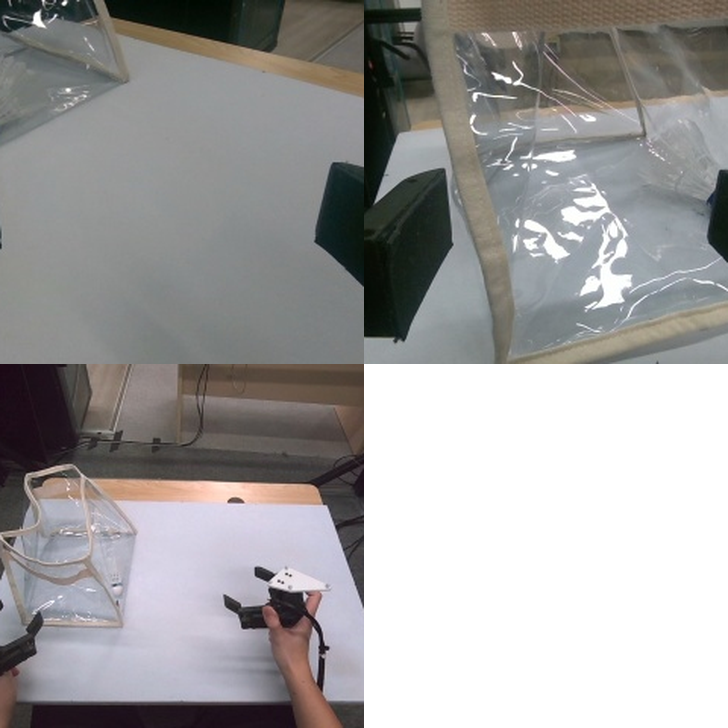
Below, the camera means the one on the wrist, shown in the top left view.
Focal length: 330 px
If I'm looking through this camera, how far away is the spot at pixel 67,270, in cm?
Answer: I'd estimate 19.5 centimeters.
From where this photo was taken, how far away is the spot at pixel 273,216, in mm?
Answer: Depth: 233 millimeters.
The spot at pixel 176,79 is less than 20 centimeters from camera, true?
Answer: no
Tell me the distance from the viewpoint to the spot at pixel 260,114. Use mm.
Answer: That's 326 millimeters.
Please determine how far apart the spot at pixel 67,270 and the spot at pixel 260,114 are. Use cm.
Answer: Just about 22.8 centimeters.
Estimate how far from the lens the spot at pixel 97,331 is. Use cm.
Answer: 17.0 centimeters.
